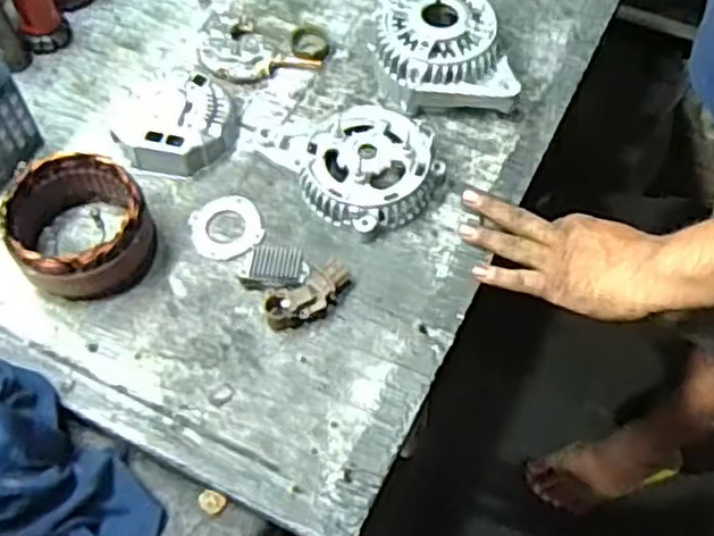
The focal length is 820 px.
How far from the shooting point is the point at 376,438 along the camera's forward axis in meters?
0.639

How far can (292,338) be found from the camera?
68.0cm

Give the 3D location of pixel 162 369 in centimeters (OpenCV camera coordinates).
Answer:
(-15.8, 8.2, 66.6)

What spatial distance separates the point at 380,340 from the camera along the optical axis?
68.0 centimetres

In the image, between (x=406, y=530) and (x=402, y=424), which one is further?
(x=406, y=530)

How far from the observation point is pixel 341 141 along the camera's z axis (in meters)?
0.737

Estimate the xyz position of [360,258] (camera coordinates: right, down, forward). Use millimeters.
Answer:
(3, -8, 721)

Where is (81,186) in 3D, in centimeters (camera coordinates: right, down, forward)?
(-24.3, -7.1, 72.2)

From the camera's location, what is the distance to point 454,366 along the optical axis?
4.819 ft

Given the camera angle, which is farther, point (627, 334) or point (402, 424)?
point (627, 334)

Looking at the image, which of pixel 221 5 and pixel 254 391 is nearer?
pixel 254 391

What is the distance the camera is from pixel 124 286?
2.288 ft

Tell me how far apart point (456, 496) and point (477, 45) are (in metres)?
0.898

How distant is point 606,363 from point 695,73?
0.750m

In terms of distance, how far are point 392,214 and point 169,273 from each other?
20.0 cm

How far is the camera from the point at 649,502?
1.453 meters

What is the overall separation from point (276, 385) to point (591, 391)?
1.067 meters

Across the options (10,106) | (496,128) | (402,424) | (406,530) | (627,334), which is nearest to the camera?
(402,424)

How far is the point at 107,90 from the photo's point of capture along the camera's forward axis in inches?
30.94

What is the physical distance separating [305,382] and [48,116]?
377 millimetres

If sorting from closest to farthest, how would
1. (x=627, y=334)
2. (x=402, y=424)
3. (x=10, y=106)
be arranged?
(x=402, y=424)
(x=10, y=106)
(x=627, y=334)

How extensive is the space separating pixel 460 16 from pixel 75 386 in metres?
0.482

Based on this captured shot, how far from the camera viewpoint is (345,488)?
0.623m
